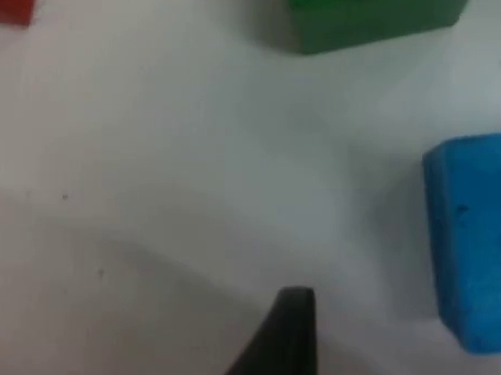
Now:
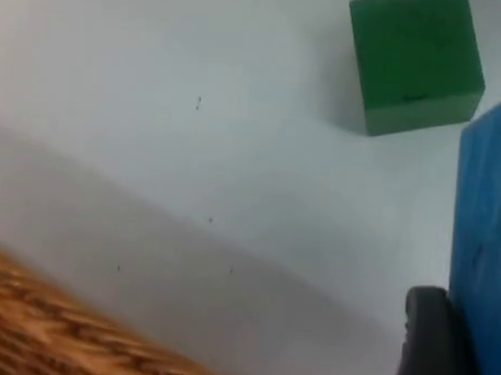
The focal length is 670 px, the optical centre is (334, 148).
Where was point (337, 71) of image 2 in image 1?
out of view
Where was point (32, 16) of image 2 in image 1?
out of view
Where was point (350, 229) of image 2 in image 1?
[280, 198]
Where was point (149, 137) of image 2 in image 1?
out of view
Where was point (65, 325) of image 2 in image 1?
out of view
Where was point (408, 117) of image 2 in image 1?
[362, 22]
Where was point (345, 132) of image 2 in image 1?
[268, 49]
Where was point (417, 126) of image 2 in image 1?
[376, 36]
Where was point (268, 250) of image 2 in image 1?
[155, 236]
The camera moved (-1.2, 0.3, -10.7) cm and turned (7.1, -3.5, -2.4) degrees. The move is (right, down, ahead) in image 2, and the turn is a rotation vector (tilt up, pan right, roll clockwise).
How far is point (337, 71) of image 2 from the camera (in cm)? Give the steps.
Same point in image 1: out of view, so can't triangulate
Depth: about 32.5 cm
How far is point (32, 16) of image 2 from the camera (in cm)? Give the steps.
Same point in image 1: out of view, so can't triangulate
Depth: about 34.6 cm
